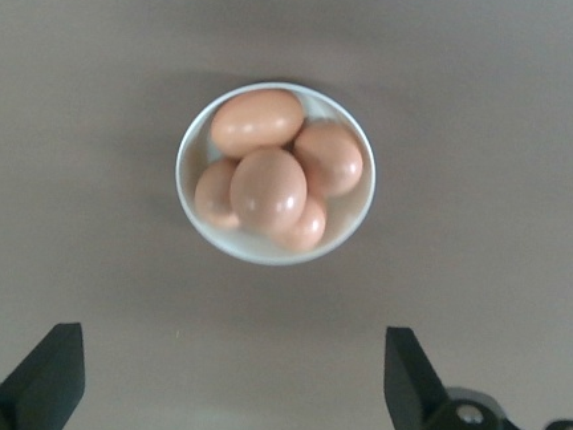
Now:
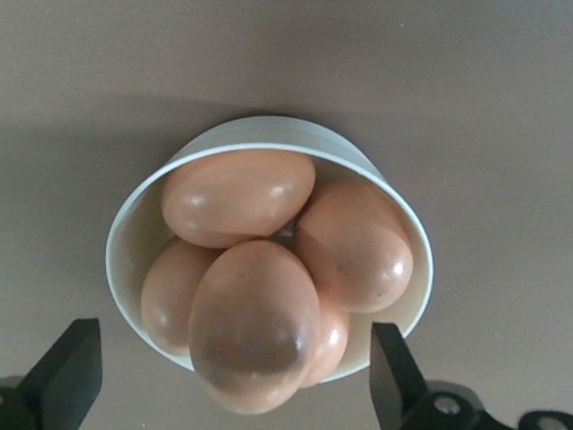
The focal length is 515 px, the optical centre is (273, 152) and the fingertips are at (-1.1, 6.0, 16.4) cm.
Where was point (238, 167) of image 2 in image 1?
[258, 103]
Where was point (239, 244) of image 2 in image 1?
[259, 149]
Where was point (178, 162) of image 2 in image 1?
[223, 98]
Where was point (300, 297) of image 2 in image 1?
[295, 178]
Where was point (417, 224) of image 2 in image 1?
[366, 143]
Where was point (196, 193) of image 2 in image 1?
[233, 119]
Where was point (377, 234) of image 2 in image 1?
[342, 145]
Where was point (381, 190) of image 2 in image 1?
[345, 124]
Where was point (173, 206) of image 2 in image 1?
[218, 129]
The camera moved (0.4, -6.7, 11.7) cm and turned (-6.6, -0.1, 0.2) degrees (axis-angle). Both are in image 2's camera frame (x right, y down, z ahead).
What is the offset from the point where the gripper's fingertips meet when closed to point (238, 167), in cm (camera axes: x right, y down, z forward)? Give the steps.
Match in image 1: (258, 103)
Lens distortion: small
Corrected for the turn = (258, 103) rotated by (6.6, 0.1, -0.2) degrees = (258, 42)
Shift in y = 42 − 167 = -125 px
Pixels from centre = 42 − 152 = -110 px
Depth = (focal length × move down − pixels from centre × move ahead) ÷ shift = (515 × (-6.7) − (-110) × 11.7) ÷ (-125) = (-3450.5 − (-1287)) ÷ (-125) = -2163.5 ÷ (-125) = 17.3 cm
Right of the camera = (x − centre x) × depth ÷ focal length = (238 − 273) × 17.3 ÷ 515 = -1.2 cm
Down from the camera = (y − centre y) × depth ÷ focal length = (167 − 152) × 17.3 ÷ 515 = 0.5 cm
Offset = (right, down, depth) − fingertips = (-1.2, 0.5, 17.3) − (-1.1, 6.0, 16.4) = (-0.1, -5.5, 0.9) cm
Between the fingers? no
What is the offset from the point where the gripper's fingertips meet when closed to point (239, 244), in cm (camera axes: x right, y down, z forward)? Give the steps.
Match in image 1: (259, 149)
Lens distortion: small
Corrected for the turn = (259, 149) rotated by (6.6, 0.1, -0.2) degrees = (260, 89)
Shift in y = 89 − 244 = -155 px
Pixels from centre = 89 − 152 = -63 px
Depth = (focal length × move down − pixels from centre × move ahead) ÷ shift = (515 × (-6.7) − (-63) × 11.7) ÷ (-155) = (-3450.5 − (-737.1)) ÷ (-155) = -2713.4 ÷ (-155) = 17.5 cm
Right of the camera = (x − centre x) × depth ÷ focal length = (239 − 273) × 17.5 ÷ 515 = -1.2 cm
Down from the camera = (y − centre y) × depth ÷ focal length = (244 − 152) × 17.5 ÷ 515 = 3.1 cm
Offset = (right, down, depth) − fingertips = (-1.2, 3.1, 17.5) − (-1.1, 6.0, 16.4) = (-0.1, -2.9, 1.1) cm
Between the fingers? no
